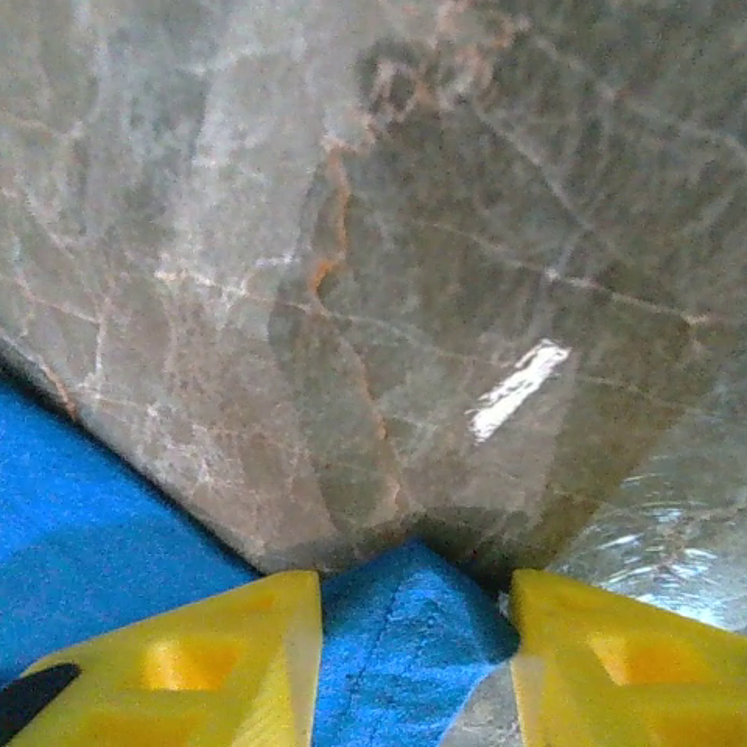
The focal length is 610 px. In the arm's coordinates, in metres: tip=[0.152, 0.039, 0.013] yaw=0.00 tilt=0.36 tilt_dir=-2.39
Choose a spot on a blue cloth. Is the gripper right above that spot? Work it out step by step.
Blue cloth: at (44, 548)
Going straight down, the gripper lands at: (415, 597)
Error right in the picture ≈ -0.069 m
Error up in the picture ≈ -0.009 m (as if seen from straight overhead; perspective puts the point's pixel above the landing spot)
Picture right, in the arm's axes = (cos(yaw), sin(yaw)) = (cos(0.00), sin(0.00)) = (1.000, 0.000)
Picture up, in the arm's axes = (-sin(yaw), cos(yaw)) = (0.000, 1.000)
Move = error right × picture right + error up × picture up = -0.069 × (1.000, 0.000) + (-0.009) × (0.000, 1.000) = (-0.069, -0.009) m
New position = tip + move = (0.152, 0.039) + (-0.069, -0.009) = (0.083, 0.030) m
Length of the move = √((-0.069)² + (-0.009)²) = 0.070 m
Lined up (within 0.02 m)? 0.070 ≥ 0.02, so no
